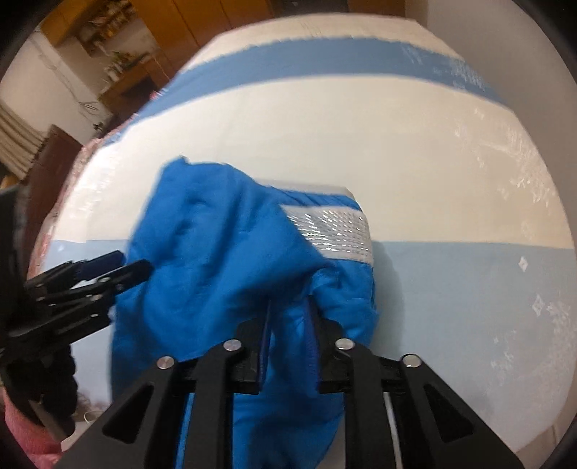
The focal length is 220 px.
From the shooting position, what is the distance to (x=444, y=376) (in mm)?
147

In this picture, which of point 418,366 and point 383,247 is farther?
point 383,247

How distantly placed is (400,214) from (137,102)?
2.866 meters

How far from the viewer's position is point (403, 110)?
0.263 meters

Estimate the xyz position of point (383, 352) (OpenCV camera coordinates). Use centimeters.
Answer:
(9.0, 10.0, 17.5)

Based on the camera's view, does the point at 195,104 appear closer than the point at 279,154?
No

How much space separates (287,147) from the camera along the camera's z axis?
280 millimetres

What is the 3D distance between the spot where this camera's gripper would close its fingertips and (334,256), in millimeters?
42

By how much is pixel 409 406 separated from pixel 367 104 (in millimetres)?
371

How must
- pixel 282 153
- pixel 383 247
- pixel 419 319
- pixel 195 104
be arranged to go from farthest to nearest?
1. pixel 195 104
2. pixel 282 153
3. pixel 383 247
4. pixel 419 319

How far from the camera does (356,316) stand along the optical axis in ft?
0.397

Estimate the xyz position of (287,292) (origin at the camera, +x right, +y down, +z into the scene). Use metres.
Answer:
(0.000, 0.028, 0.130)

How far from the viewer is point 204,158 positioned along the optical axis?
1.020ft

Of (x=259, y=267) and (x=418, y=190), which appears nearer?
(x=259, y=267)

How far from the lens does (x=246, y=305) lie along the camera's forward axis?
126 millimetres

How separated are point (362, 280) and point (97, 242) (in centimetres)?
48.3

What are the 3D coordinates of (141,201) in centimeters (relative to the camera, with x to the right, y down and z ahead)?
(-25.3, -7.6, 31.9)

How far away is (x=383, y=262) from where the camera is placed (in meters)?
0.204

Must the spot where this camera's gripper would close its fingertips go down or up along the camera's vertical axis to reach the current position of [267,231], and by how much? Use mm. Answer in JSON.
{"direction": "up", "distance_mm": 45}

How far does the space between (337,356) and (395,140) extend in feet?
0.925

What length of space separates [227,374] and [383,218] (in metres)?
0.211

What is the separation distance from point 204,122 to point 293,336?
1.307ft

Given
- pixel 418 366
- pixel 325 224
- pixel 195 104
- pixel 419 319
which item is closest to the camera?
pixel 418 366

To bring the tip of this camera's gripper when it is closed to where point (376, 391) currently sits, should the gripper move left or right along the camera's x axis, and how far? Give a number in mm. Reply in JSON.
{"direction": "right", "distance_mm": 27}

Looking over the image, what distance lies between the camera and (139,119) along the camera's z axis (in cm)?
46.3

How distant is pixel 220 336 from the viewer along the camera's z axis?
0.408 feet

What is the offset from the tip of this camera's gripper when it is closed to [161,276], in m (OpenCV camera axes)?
(-0.099, -0.012, 0.021)
